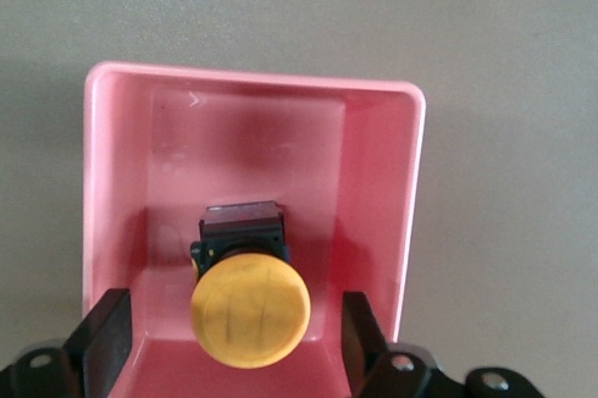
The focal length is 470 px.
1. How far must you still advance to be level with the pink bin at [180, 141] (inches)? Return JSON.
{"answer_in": 2.4}
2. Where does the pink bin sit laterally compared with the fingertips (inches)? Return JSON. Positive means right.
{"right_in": -1.2}
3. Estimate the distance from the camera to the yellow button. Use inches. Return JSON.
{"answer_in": 5.9}
